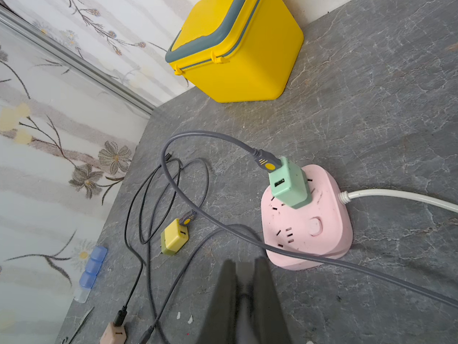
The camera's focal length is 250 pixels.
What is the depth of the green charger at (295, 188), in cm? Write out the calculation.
Real span: about 5.3 cm
Opposite edges: (271, 171), (311, 199)
Span in pixels = sqrt((311 - 271)^2 + (199 - 171)^2) = 49 px
Distance from the camera = focal length * real span / span in pixels = 250 * 5.3 / 49 = 27.0 cm
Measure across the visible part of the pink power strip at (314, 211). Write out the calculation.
Real span: about 10.1 cm
Opposite edges: (261, 211), (346, 211)
Span in pixels = 346 - 261 = 85 px
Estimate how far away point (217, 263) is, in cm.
36.6
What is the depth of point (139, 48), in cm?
70.6
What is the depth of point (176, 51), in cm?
46.0
